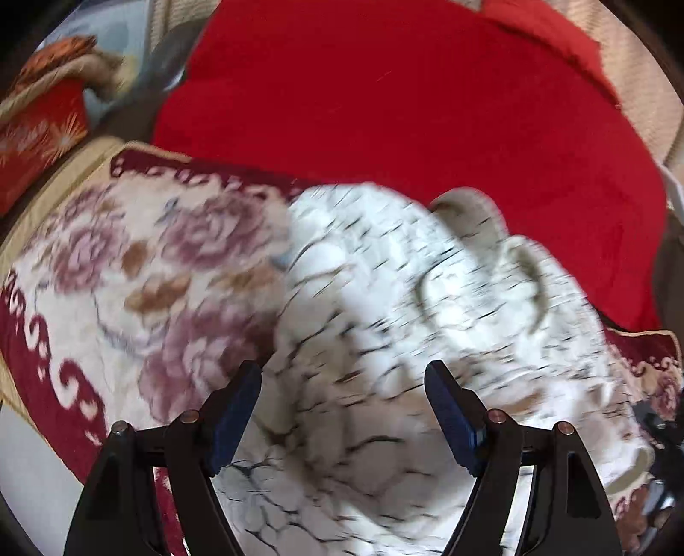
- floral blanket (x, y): (128,265)
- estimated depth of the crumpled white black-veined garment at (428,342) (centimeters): 21.4
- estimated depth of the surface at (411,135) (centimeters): 34.5
